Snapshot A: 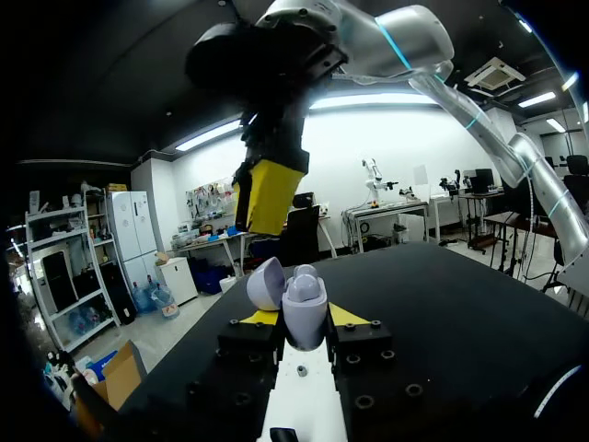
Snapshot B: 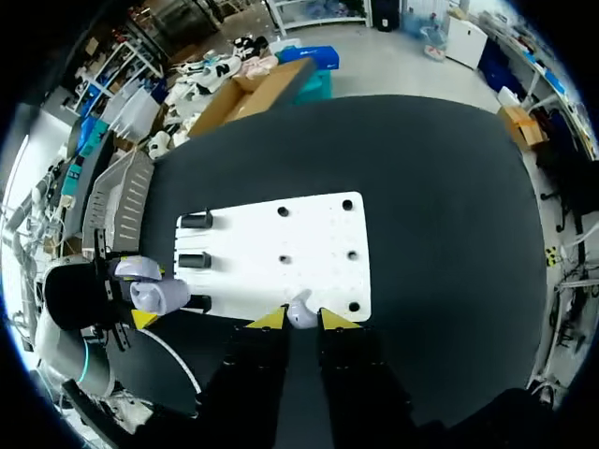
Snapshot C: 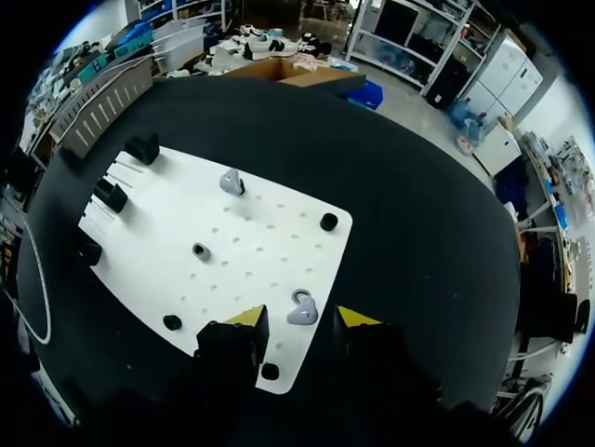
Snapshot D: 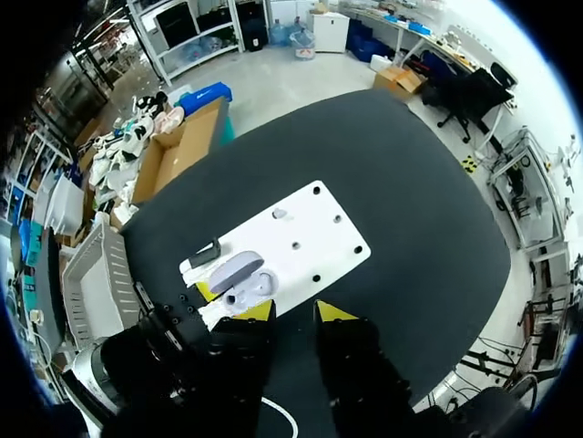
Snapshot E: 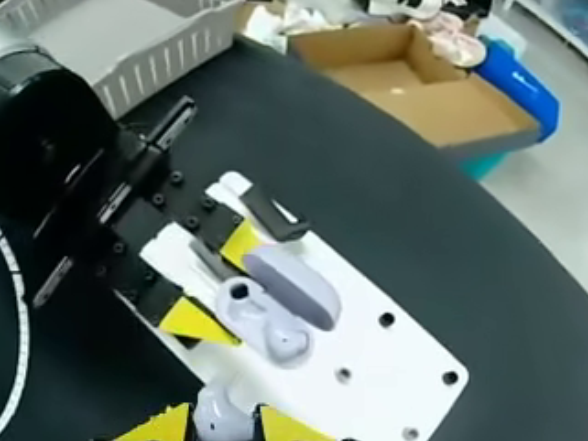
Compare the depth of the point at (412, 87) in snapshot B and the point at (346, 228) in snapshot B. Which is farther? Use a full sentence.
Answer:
Of the point at (412, 87) in snapshot B and the point at (346, 228) in snapshot B, the one sitting further away is the point at (412, 87) in snapshot B.
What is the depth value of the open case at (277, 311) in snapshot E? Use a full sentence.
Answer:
In camera coordinates, the open case at (277, 311) in snapshot E has a depth of 0.16 metres.
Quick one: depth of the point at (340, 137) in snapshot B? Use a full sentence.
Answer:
The estimated depth of the point at (340, 137) in snapshot B from the camera is 0.27 metres.
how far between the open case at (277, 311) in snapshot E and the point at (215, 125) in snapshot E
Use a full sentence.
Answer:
Measured in 3D, the distance from the open case at (277, 311) in snapshot E to the point at (215, 125) in snapshot E is 0.30 metres.
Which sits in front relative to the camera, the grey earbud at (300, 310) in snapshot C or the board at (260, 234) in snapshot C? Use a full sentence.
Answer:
Of the grey earbud at (300, 310) in snapshot C and the board at (260, 234) in snapshot C, the one in front from the camera's view is the grey earbud.
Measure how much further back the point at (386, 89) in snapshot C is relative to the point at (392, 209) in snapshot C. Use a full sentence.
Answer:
Compared with the point at (392, 209) in snapshot C, the point at (386, 89) in snapshot C is farther from the lens by 1.51 metres.
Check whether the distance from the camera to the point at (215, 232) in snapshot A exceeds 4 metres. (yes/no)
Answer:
no
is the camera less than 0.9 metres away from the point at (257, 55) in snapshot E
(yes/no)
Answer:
yes
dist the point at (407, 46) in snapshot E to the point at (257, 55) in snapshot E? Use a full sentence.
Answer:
The estimated distance from the point at (257, 55) in snapshot E to the point at (407, 46) in snapshot E is 0.52 metres.
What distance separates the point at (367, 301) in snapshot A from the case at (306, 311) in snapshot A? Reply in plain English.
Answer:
Straight-line distance, the point at (367, 301) in snapshot A to the case at (306, 311) in snapshot A: 0.30 metres.
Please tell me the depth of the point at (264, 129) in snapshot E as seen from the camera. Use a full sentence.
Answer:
Seen from the camera, the point at (264, 129) in snapshot E lies at a depth of 0.41 metres.
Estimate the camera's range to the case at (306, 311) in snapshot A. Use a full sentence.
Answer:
The image puts the case at (306, 311) in snapshot A at a depth of 0.09 metres.
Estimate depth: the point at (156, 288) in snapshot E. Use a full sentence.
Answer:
The point at (156, 288) in snapshot E sits 0.17 metres from the camera.
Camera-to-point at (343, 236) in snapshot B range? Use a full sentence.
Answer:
The depth of the point at (343, 236) in snapshot B is 0.23 metres.
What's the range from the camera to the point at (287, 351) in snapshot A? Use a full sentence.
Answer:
The distance from the camera to the point at (287, 351) in snapshot A is 0.24 metres.
